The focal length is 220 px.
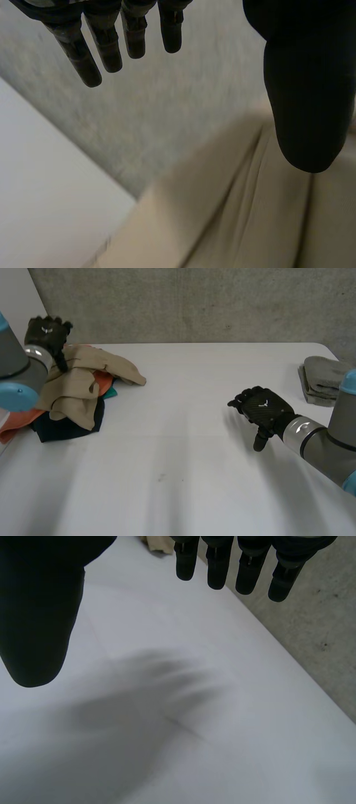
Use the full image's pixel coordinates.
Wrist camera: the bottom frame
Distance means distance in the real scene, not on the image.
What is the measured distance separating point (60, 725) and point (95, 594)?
0.174 meters

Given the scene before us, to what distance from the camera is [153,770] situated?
0.524 feet

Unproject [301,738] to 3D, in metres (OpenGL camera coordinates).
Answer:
(0.182, -0.101, -0.314)

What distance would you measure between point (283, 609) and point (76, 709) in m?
0.610

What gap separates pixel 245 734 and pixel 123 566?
0.310 m

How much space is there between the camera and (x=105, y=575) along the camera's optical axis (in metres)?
0.304

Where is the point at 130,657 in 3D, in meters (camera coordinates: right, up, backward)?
(-0.047, 0.011, -0.225)

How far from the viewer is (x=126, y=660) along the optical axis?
21.8 centimetres

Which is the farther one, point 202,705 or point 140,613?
point 140,613

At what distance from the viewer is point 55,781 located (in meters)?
0.125

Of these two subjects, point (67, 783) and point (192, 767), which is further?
point (192, 767)

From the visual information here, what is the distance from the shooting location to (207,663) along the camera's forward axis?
300 millimetres

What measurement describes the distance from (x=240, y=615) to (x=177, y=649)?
0.344 m

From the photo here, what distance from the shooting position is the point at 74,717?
0.508 ft

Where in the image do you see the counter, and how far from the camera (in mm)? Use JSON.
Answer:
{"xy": [233, 714], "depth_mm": 258}

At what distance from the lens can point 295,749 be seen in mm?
284

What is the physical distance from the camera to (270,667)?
17.03 inches

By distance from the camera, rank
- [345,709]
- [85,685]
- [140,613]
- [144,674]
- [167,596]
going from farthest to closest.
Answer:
[345,709] → [167,596] → [140,613] → [144,674] → [85,685]
